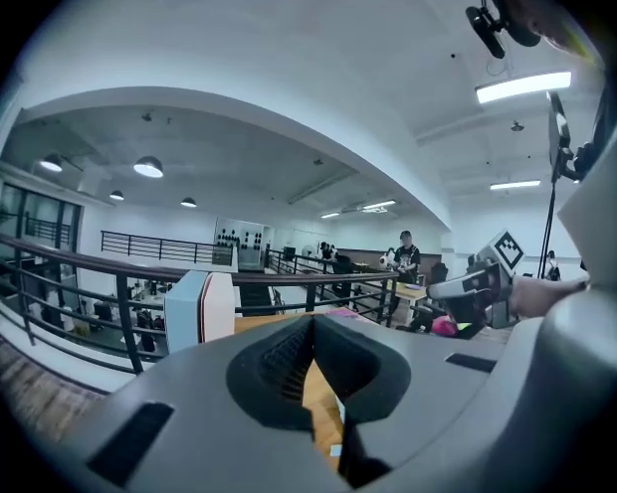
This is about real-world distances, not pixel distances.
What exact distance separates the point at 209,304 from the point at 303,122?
1.271 m

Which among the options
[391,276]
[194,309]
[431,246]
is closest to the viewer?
[194,309]

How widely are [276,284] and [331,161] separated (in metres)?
3.328

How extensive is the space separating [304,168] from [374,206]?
99.51 inches

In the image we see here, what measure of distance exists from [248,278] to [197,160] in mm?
4183

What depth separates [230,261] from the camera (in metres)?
5.399

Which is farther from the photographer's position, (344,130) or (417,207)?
(417,207)

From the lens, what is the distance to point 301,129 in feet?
3.265

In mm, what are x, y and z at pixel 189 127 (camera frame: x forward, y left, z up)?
(1966, 2319, 2299)

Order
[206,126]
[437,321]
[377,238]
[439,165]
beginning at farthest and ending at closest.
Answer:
[377,238] > [439,165] > [206,126] > [437,321]

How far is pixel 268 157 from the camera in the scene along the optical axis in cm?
322.5

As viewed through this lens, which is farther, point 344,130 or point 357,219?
point 357,219

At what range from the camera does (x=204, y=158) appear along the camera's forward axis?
10.000 feet

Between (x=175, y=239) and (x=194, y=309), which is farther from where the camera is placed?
(x=175, y=239)

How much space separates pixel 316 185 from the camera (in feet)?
14.730

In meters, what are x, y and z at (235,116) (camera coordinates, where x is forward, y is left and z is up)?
(0.830, 0.544, 0.961)

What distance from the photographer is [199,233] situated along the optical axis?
15.235 feet

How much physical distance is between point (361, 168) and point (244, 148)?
280.3 cm

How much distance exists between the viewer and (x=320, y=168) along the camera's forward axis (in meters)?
3.616

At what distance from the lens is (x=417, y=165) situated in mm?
2072

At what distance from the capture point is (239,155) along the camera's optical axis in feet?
10.173

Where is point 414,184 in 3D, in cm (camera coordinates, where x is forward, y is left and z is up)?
(194.1, -164.6, 95.6)

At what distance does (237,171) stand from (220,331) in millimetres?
4677
